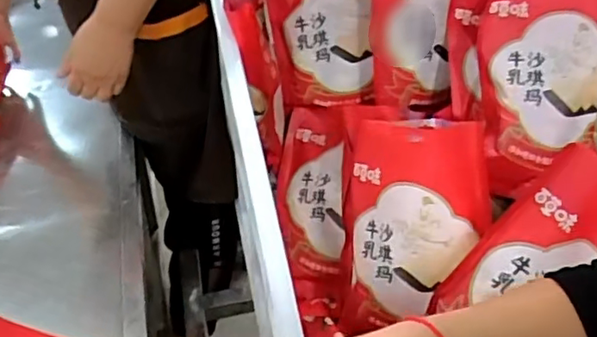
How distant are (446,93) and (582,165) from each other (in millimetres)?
261

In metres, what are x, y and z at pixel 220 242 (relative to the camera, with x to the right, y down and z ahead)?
(-0.143, 0.135, 1.107)

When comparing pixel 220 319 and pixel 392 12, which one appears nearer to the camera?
pixel 392 12

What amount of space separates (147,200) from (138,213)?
46.7 cm

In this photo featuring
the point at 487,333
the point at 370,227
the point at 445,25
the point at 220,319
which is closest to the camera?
the point at 487,333

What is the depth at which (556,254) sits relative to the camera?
563mm

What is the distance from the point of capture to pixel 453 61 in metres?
0.77

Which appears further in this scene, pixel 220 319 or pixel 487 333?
pixel 220 319

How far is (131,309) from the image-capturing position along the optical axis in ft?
2.34

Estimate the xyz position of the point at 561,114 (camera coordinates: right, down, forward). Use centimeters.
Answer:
(31.0, -6.4, 68.8)

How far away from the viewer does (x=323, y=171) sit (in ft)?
2.60

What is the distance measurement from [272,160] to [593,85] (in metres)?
0.41

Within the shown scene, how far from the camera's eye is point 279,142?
0.81 meters

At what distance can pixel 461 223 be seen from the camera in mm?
622

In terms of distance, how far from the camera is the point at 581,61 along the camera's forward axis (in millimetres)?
688

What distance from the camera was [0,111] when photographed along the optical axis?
1129mm

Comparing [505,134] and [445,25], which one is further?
[445,25]

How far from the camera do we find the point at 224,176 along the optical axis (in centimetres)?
95.5

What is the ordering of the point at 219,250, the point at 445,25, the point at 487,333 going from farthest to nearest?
the point at 219,250 → the point at 445,25 → the point at 487,333

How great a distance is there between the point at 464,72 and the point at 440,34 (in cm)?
6.1

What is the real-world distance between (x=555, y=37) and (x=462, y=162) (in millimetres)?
201

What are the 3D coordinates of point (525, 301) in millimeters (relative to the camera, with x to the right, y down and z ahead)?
(139, 81, 364)

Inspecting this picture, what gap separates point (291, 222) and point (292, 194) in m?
0.04
